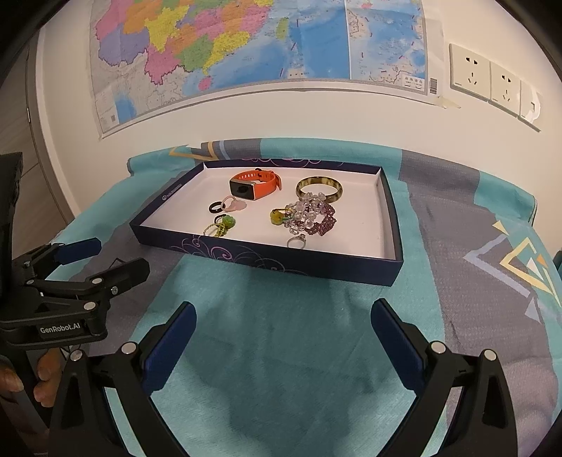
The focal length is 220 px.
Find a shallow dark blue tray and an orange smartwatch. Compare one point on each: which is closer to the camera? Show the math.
Shallow dark blue tray: pixel (267, 262), depth ≈ 18.4 cm
Orange smartwatch: pixel (255, 185), depth ≈ 26.4 cm
Comparison: 18.4 < 26.4
Answer: shallow dark blue tray
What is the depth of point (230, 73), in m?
0.303
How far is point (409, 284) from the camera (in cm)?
16.3
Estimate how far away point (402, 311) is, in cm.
14.5
